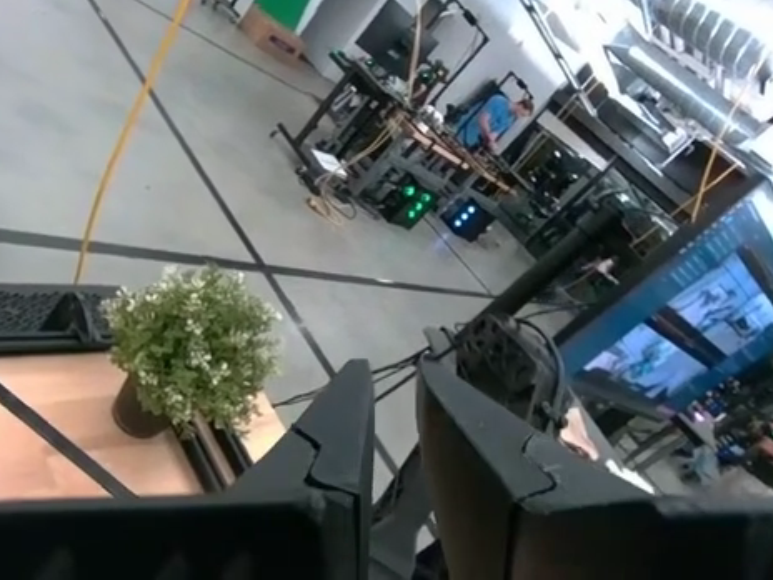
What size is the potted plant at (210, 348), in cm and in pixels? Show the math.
Physical span: about 16.8 cm
Endpoints: (111, 358), (277, 343)
Apparent span = sqrt((277 - 111)^2 + (358 - 343)^2) = 167 px
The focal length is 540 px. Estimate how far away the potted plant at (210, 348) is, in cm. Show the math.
Distance = focal length * physical span / apparent span = 540 * 16.8 / 167 = 54.3 cm
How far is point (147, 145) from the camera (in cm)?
308.3
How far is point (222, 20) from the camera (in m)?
6.294
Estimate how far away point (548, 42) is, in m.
5.058
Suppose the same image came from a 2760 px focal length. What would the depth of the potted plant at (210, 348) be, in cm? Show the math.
Distance = focal length * physical span / apparent span = 2760 * 16.8 / 167 = 277.7 cm
